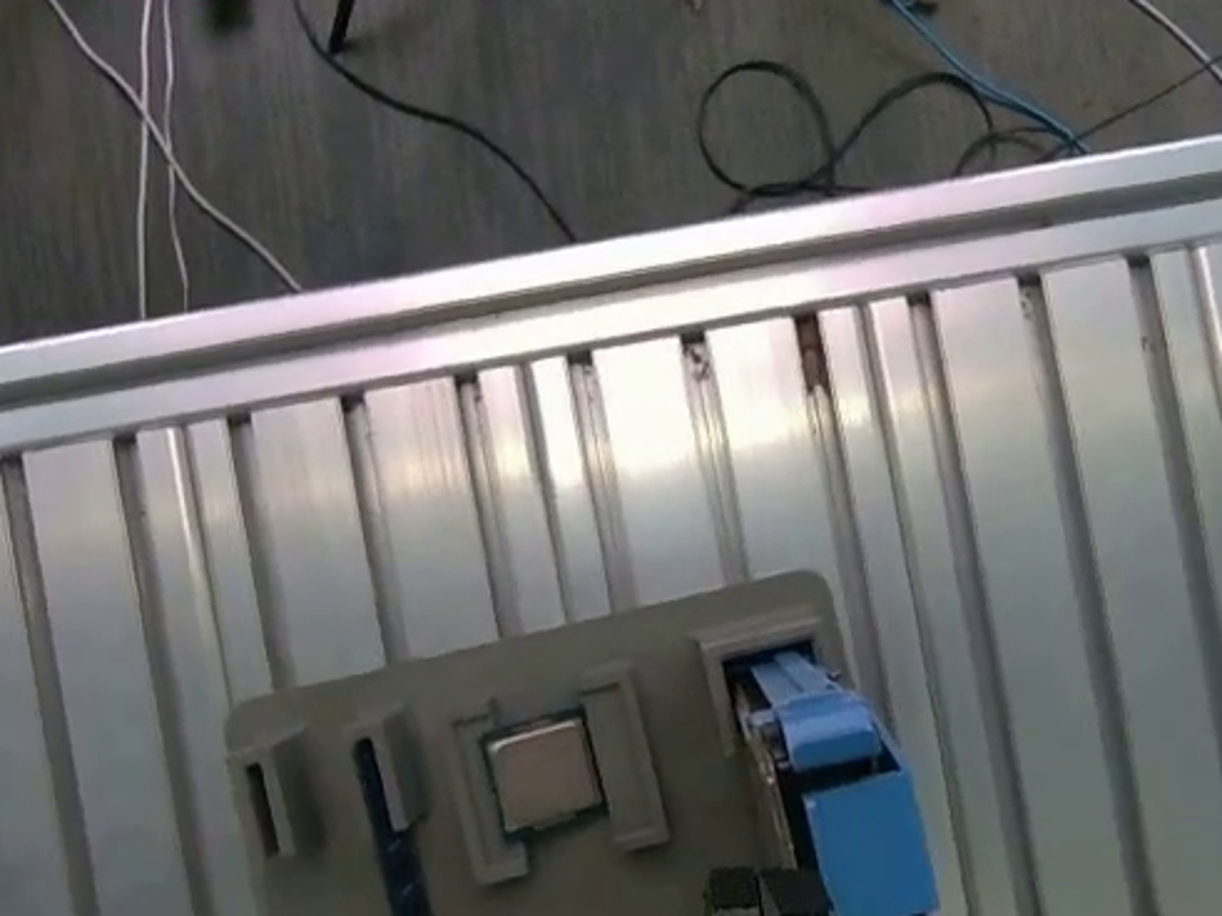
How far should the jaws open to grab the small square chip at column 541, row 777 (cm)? About 3.3 cm, judging by the image.
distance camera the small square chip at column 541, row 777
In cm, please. The small square chip at column 541, row 777 sits about 32.0 cm away.
